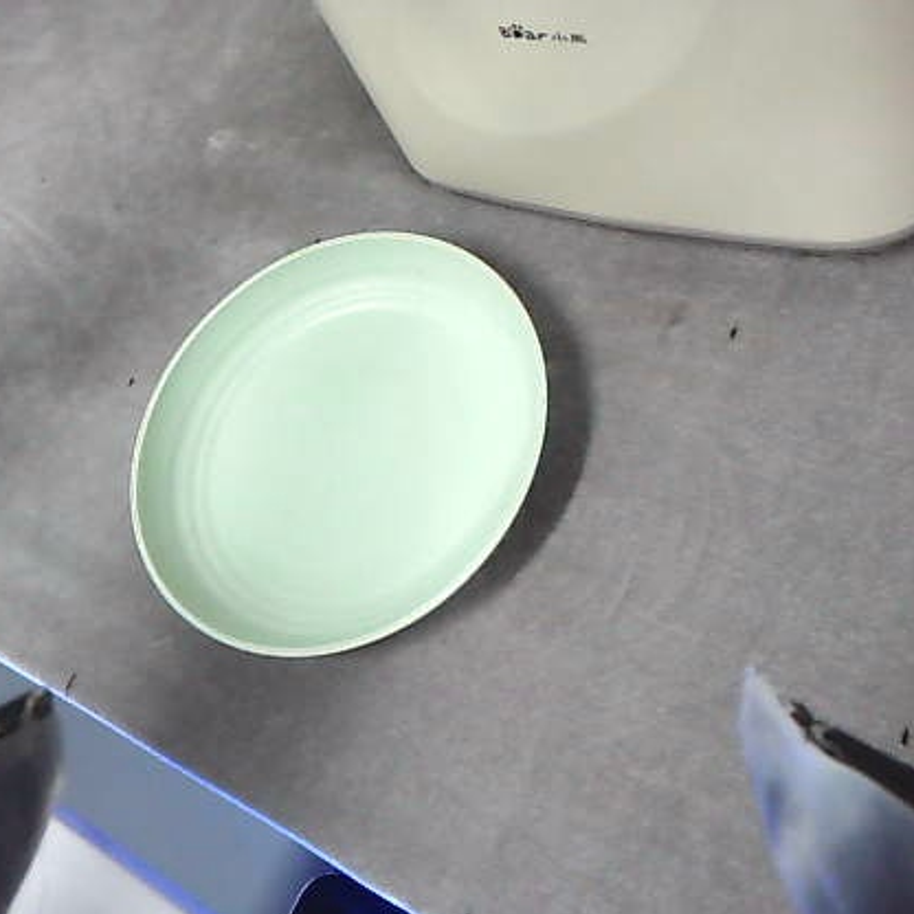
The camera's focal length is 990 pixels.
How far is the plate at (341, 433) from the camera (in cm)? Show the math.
True size ≈ 19.6 cm
Edges: (175, 608), (502, 282)
Size in the image = √((502 − 175)² + (608 − 282)²) = 462 px
Depth = focal length × true size / size in the image = 990 × 19.6 / 462 = 42.0 cm
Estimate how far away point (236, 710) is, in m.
0.42
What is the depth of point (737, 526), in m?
0.37
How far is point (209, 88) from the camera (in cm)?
57.5
